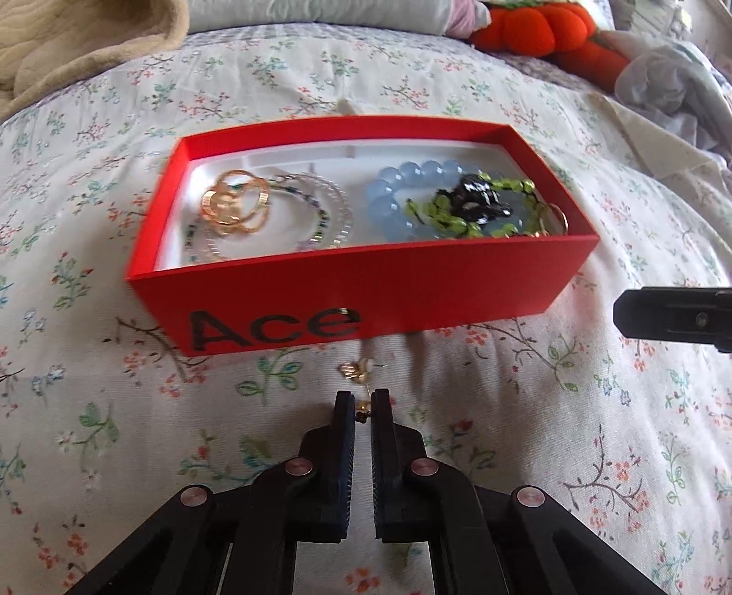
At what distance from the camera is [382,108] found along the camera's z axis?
0.304 meters

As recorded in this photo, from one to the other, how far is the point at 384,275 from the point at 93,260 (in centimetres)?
17.1

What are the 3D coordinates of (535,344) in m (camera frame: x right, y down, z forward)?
(0.080, 0.017, 0.145)

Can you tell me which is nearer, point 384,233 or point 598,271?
point 384,233

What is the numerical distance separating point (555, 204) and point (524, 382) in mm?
84

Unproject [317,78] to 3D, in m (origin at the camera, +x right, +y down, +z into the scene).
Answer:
(-0.056, -0.255, 0.310)

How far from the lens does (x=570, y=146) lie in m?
0.349

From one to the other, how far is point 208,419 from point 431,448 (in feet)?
0.290

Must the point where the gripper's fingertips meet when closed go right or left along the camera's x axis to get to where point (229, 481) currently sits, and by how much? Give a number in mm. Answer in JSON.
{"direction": "left", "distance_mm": 50}

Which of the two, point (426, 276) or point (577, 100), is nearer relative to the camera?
point (426, 276)

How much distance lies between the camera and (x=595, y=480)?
0.106 metres

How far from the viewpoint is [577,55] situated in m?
0.502

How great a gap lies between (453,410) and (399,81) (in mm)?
364

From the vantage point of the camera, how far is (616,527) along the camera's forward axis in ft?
0.296

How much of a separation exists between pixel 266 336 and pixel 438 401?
75 millimetres

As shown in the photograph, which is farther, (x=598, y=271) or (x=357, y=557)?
(x=598, y=271)

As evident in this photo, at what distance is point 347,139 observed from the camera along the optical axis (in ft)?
0.511

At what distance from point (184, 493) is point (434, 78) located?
1.446ft

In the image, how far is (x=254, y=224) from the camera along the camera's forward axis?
13.4 centimetres

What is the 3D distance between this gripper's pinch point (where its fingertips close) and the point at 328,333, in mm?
29

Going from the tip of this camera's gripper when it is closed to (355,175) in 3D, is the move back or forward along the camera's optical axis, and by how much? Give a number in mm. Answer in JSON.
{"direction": "forward", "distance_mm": 20}

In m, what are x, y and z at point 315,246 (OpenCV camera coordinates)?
(-0.019, -0.023, 0.124)

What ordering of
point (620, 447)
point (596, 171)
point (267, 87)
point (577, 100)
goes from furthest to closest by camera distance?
1. point (577, 100)
2. point (267, 87)
3. point (596, 171)
4. point (620, 447)

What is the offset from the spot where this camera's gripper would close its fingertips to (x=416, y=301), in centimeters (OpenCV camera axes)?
(1.9, -3.7, -0.4)

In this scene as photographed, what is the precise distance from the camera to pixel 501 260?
0.112 metres

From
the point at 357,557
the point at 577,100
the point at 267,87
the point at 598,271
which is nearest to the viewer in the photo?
the point at 357,557

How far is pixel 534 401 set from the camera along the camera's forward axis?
5.00 inches
